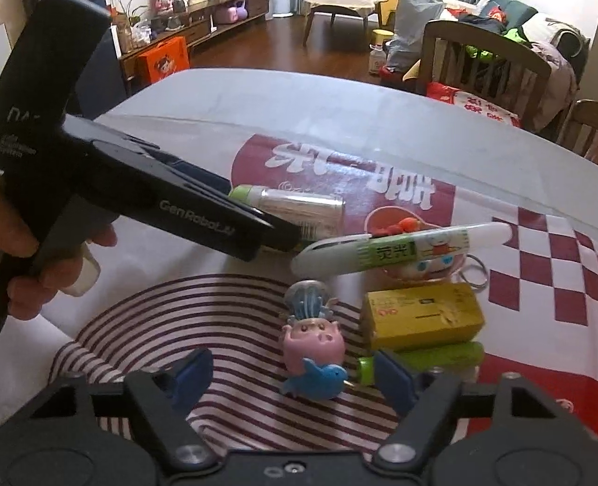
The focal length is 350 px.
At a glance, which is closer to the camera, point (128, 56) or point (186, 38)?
point (128, 56)

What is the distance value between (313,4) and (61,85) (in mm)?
3188

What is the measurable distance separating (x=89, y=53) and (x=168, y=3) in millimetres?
3081

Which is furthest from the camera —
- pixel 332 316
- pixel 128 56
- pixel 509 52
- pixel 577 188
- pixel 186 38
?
pixel 186 38

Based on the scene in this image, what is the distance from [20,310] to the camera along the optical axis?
5.11 inches

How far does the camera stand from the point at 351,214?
10.85 inches

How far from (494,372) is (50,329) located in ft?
0.983

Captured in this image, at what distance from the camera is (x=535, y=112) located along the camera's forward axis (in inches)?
35.69

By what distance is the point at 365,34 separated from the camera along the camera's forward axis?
271.5cm

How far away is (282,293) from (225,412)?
8.6 cm

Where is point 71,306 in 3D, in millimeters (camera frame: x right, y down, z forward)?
(-168, 43, 214)

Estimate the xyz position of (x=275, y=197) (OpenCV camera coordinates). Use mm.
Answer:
(-15, -30, 227)

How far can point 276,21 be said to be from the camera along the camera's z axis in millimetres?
3532

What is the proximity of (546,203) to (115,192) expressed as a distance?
0.378m

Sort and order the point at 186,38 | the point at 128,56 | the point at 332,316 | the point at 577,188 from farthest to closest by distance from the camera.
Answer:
1. the point at 186,38
2. the point at 128,56
3. the point at 577,188
4. the point at 332,316

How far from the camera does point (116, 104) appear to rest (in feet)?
6.380

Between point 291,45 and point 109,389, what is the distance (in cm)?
331.8

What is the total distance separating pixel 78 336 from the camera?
196mm

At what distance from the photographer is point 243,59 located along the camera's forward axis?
2580 mm

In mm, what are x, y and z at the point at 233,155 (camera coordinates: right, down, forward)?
(-64, -87, 333)

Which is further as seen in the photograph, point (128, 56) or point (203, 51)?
point (203, 51)

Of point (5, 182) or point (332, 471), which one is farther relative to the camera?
point (5, 182)

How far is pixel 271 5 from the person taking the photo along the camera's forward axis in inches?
137.97
